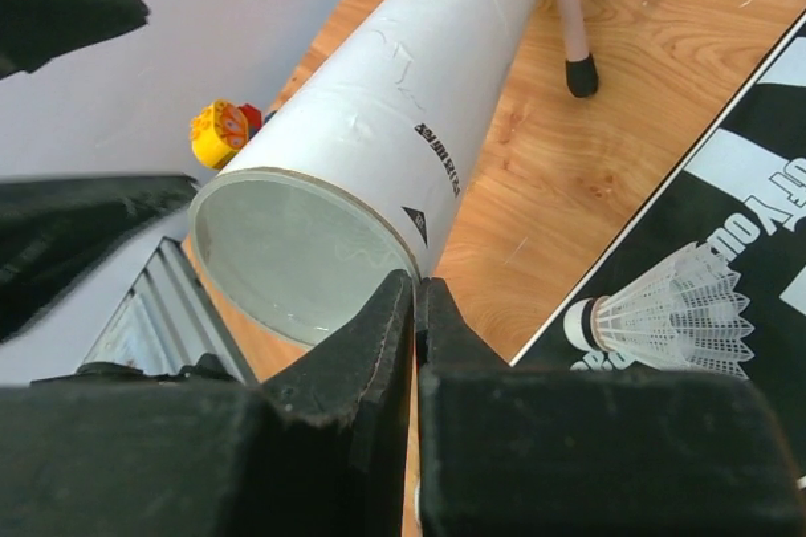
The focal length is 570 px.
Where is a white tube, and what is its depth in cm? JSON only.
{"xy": [326, 211], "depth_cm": 14.8}
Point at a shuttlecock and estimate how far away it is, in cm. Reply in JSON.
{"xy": [670, 321], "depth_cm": 24.5}
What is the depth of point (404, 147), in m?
0.153
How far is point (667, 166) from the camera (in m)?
0.323
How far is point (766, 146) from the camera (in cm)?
27.5
